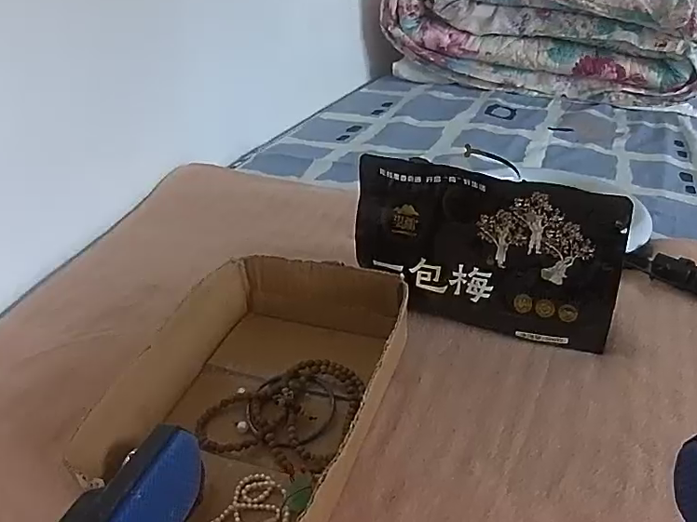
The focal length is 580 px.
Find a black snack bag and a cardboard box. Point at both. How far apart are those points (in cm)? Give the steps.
Black snack bag: at (528, 260), depth ~ 47.3 cm
Cardboard box: at (259, 314), depth ~ 51.7 cm
Gap across the image ~ 24.6 cm
Depth gap = 51.7 - 47.3 = 4.4 cm
Straight-line distance = sqrt(gap across the image**2 + depth gap**2) = sqrt(24.6**2 + 4.4**2) = 25.0 cm
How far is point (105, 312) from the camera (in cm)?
51.4
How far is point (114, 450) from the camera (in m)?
0.346
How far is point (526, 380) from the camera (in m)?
0.459
